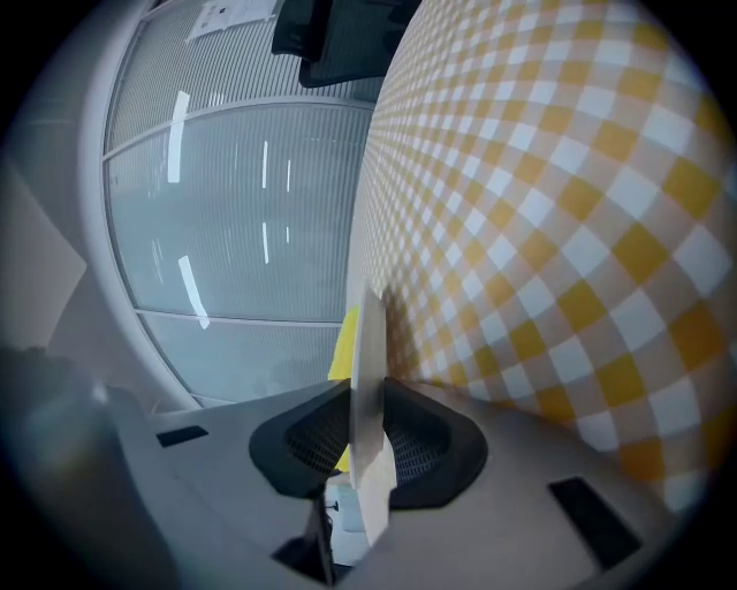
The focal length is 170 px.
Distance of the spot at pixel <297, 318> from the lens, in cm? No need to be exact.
Around 92 cm.
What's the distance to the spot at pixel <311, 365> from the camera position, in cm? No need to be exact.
The camera is 114 cm from the spot at pixel <311, 365>.
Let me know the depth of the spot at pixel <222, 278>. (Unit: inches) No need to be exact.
Looks like 29 in.
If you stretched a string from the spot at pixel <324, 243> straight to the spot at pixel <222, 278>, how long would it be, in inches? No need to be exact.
Just about 22 in.
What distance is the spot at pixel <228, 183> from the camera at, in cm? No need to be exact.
Approximately 53 cm.
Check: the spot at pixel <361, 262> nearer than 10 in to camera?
No
